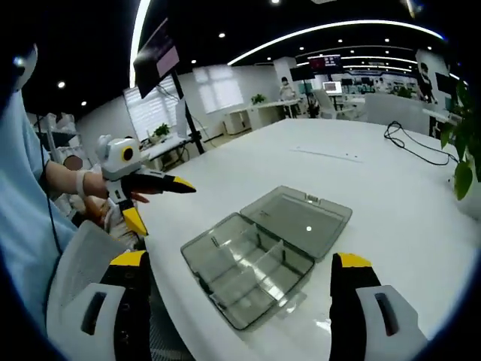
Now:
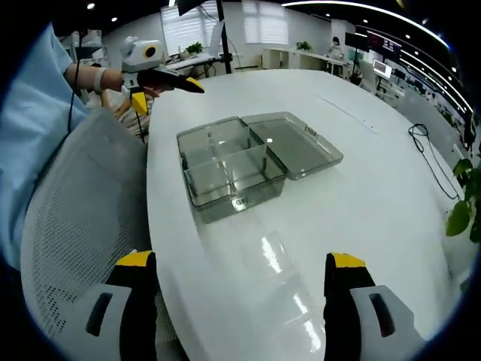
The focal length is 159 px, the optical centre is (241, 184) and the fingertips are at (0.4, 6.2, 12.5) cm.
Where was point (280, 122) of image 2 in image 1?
[278, 198]
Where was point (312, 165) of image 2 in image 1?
[329, 235]
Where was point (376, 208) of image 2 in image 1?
[397, 238]
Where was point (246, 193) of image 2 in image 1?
[287, 298]
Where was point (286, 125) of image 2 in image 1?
[284, 200]
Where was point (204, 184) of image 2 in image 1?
[229, 295]
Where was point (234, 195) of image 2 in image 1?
[275, 306]
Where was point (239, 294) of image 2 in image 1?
out of view
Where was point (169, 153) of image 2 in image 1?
[181, 274]
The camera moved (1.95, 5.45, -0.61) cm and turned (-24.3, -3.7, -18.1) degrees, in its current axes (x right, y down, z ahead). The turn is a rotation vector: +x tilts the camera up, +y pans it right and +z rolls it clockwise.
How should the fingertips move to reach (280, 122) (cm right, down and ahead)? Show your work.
Same point in image 1: (278, 198)
Lens distortion: too large to triangulate
Depth ≈ 29.0 cm
Right of the camera ≈ 7.8 cm
Down from the camera ≈ -12.2 cm
From the fingertips = (right, down, depth) − fingertips = (7.8, -12.2, 29.0) − (0.4, 6.2, 12.5) = (7.4, -18.4, 16.5) cm
Would the fingertips close on that exact spot? no
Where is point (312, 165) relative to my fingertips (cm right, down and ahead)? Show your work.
Same point in image 1: (329, 235)
Lens distortion: too large to triangulate
Depth ≈ 21.2 cm
Right of the camera ≈ 10.2 cm
Down from the camera ≈ -2.7 cm
From the fingertips = (right, down, depth) − fingertips = (10.2, -2.7, 21.2) − (0.4, 6.2, 12.5) = (9.8, -8.9, 8.7) cm
Would the fingertips close on that exact spot? no
